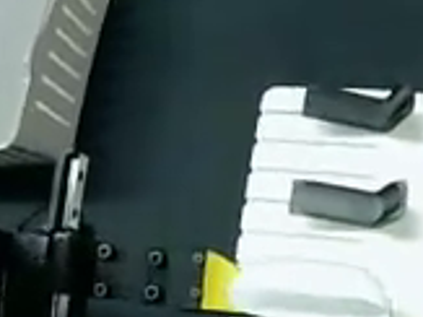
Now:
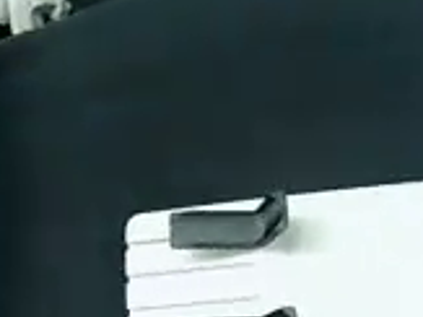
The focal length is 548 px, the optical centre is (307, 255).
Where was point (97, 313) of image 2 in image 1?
[221, 168]
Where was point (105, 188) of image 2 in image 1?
[245, 63]
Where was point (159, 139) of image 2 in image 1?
[305, 27]
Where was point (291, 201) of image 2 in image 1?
[419, 97]
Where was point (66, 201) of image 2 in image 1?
[208, 69]
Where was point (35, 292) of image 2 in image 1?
[163, 145]
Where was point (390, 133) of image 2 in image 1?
out of view
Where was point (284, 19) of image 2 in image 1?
out of view
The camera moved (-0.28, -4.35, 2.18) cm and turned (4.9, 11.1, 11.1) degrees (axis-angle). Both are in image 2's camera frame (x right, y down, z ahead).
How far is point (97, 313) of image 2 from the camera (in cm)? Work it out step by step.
Same point in image 1: (221, 168)
Lens distortion: too large to triangulate
Estimated depth ≈ 32.2 cm
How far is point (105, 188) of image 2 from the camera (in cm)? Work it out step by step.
Same point in image 1: (245, 63)
Lens distortion: too large to triangulate
Estimated depth ≈ 34.0 cm
